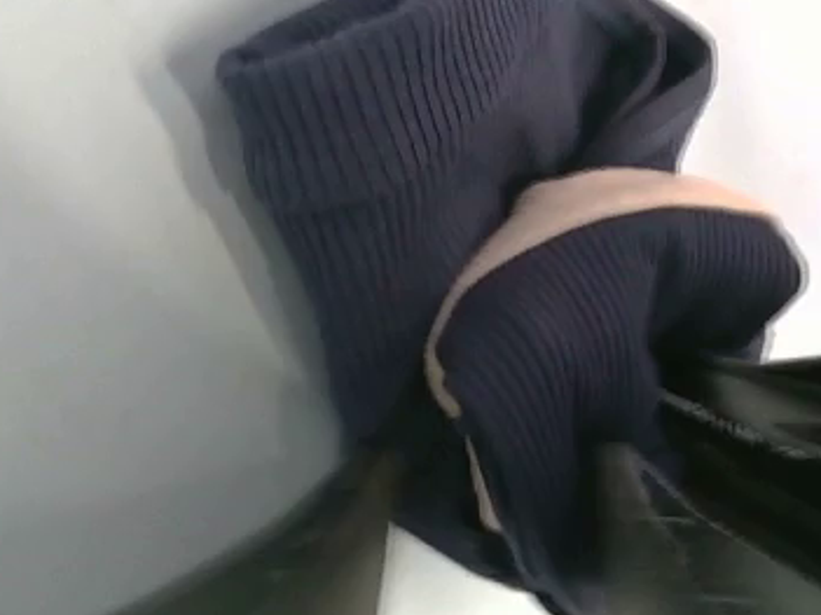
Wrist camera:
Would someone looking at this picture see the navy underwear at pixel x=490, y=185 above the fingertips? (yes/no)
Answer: yes
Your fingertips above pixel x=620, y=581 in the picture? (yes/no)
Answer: yes
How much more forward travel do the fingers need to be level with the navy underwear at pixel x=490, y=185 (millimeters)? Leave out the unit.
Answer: 31
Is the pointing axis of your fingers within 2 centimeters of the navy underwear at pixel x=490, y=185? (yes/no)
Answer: no
